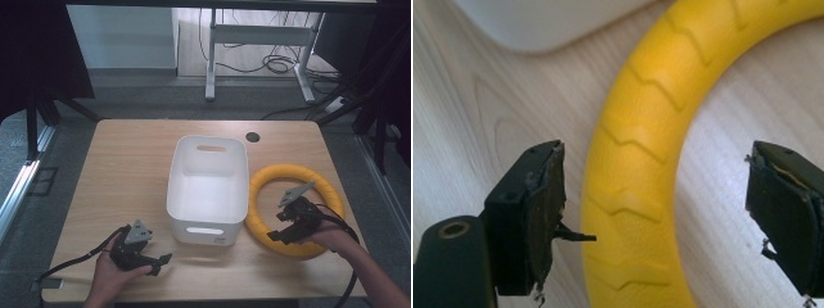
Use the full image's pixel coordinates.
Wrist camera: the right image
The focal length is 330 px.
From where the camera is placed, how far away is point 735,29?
139 mm

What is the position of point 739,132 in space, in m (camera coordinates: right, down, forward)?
(0.062, -0.011, 0.167)

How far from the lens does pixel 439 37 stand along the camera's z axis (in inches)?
7.54

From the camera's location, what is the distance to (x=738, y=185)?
0.162m

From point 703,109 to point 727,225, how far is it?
59 mm

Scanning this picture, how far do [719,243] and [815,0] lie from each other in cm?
12.1

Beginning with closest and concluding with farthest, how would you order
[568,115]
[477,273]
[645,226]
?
[477,273], [645,226], [568,115]

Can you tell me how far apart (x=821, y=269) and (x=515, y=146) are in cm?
14.7

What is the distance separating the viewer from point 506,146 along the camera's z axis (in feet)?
0.577

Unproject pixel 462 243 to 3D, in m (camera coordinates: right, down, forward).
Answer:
(-0.029, 0.017, 0.063)

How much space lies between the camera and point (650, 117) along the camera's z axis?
0.431ft

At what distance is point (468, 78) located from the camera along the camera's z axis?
185 millimetres

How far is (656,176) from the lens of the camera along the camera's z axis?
5.10 inches

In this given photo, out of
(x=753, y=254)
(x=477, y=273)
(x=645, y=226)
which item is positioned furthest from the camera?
(x=753, y=254)

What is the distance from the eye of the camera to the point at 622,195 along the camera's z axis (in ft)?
0.412

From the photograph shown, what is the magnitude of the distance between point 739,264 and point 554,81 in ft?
0.436

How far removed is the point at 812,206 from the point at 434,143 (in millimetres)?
179

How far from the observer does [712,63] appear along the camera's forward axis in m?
0.140

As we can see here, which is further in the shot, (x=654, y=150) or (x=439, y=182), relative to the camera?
(x=439, y=182)

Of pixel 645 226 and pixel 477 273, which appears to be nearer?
pixel 477 273

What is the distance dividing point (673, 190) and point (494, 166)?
0.096 meters

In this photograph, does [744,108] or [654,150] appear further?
[744,108]

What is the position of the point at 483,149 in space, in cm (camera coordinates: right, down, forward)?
(-7.2, -0.3, 17.7)
